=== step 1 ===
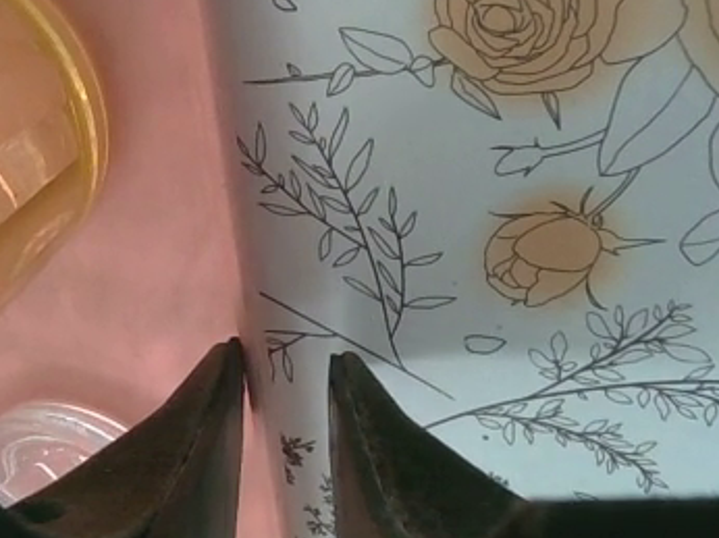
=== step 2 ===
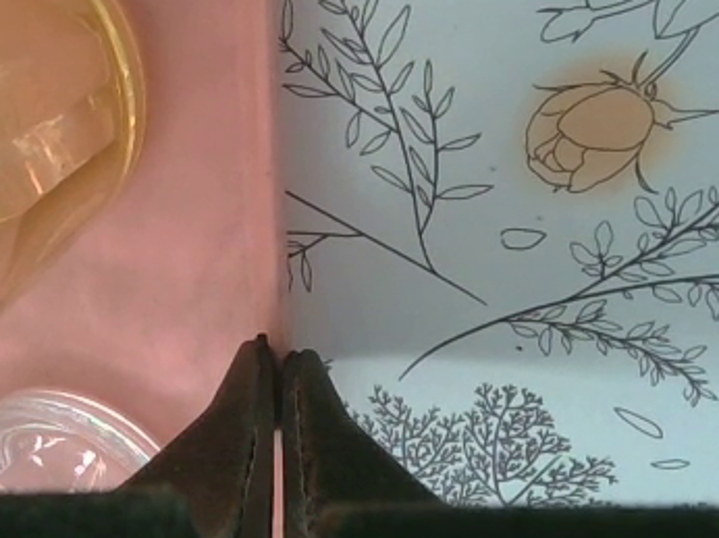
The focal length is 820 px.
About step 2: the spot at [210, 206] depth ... 0.144 metres
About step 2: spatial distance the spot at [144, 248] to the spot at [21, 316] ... 0.035 metres
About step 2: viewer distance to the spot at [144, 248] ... 0.150 metres
